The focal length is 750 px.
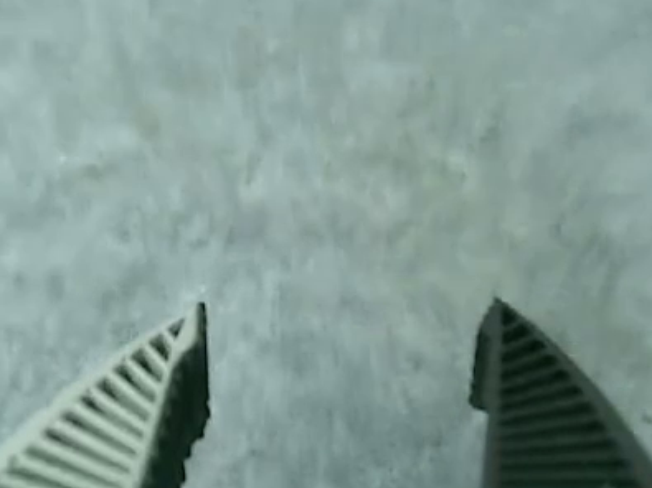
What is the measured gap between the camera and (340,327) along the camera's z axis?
0.165 meters

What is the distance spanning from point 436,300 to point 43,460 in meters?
0.100

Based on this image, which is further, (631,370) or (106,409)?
(631,370)

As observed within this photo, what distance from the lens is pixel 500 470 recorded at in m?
0.092

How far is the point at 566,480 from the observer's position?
0.089 meters

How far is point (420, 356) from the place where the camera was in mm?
165

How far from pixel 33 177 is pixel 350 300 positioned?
0.078 metres

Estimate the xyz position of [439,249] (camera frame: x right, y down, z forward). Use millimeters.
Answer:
(26, 1, 173)

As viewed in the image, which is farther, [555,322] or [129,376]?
[555,322]

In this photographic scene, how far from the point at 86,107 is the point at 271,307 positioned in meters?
0.066

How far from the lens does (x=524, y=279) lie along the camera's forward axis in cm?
17.4

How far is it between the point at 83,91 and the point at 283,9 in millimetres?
54

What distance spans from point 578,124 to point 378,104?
4.9cm

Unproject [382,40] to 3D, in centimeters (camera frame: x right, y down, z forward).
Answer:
(1.4, -5.1, 18.8)

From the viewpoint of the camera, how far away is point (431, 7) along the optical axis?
192 mm

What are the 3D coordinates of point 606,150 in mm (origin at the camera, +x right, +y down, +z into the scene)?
(68, -23, 186)

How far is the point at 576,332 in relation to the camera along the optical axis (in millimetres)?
172

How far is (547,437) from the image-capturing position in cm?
9.7

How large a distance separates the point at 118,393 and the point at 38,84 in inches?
4.18

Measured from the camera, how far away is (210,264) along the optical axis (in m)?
0.165
